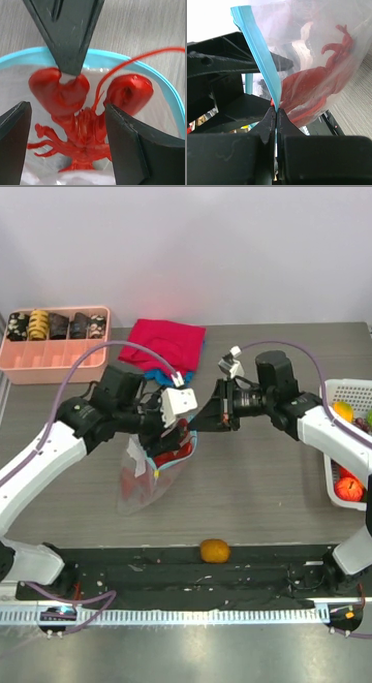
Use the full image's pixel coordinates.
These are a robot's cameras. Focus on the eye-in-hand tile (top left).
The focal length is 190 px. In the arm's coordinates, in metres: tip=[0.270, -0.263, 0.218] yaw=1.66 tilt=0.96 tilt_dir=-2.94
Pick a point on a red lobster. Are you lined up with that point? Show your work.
Red lobster: pixel (81, 121)
Going straight down, the gripper lands at: (68, 106)
Error right in the picture ≈ 0.005 m
Error up in the picture ≈ -0.019 m
Picture right, in the arm's axes = (cos(yaw), sin(yaw)) = (cos(1.66), sin(1.66)) = (-0.089, 0.996)
Picture up, in the arm's axes = (-sin(yaw), cos(yaw)) = (-0.996, -0.089)
Move = error right × picture right + error up × picture up = 0.005 × (-0.089, 0.996) + (-0.019) × (-0.996, -0.089) = (0.018, 0.007) m
Target = tip + move = (0.270, -0.263) + (0.018, 0.007) = (0.288, -0.256) m
Length of the move = √(0.018² + 0.007²) = 0.019 m
Lined up (within 0.02 m)? 0.019 < 0.02, so yes
